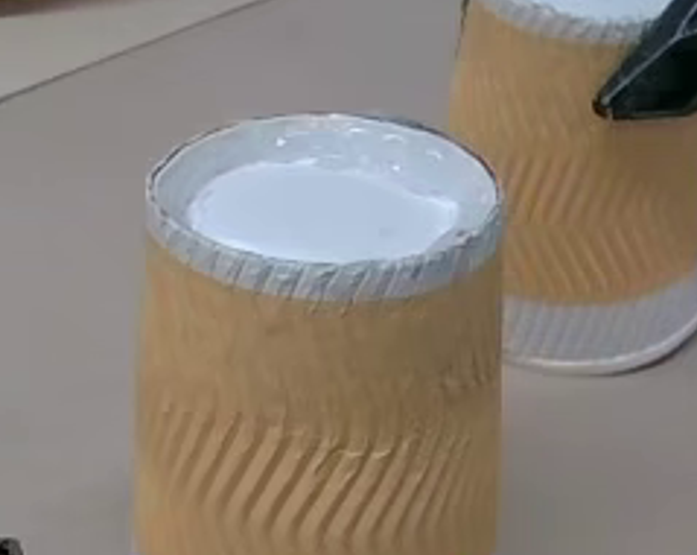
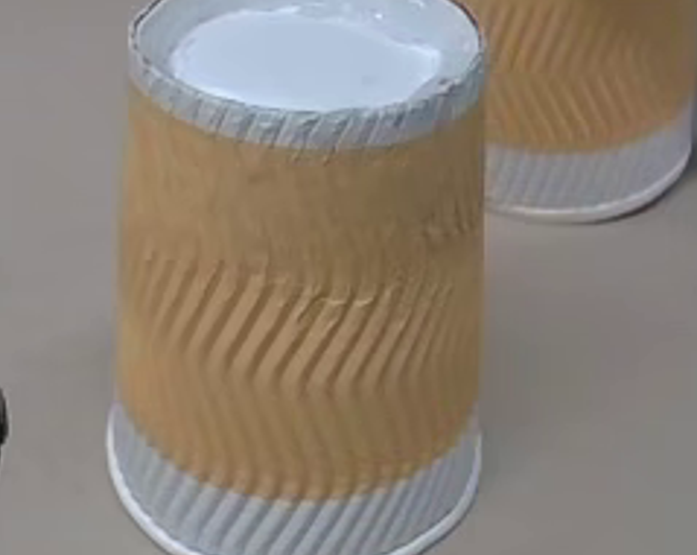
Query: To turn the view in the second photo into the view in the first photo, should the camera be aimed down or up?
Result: up
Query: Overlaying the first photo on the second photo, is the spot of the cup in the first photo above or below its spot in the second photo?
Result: below
